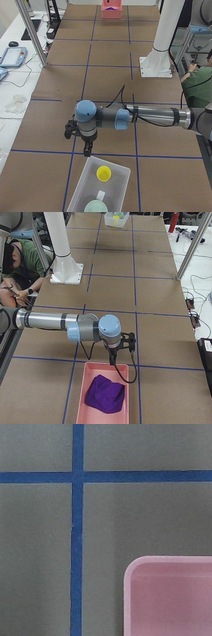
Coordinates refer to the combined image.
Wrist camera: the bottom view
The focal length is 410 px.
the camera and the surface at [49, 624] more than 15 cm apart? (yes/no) yes
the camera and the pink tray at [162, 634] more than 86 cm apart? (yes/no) no
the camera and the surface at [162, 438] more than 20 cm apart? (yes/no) yes
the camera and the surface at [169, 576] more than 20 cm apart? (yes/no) yes
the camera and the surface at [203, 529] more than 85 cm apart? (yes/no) no
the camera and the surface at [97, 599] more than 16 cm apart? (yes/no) yes
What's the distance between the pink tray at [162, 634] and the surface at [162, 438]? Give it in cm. 16.8
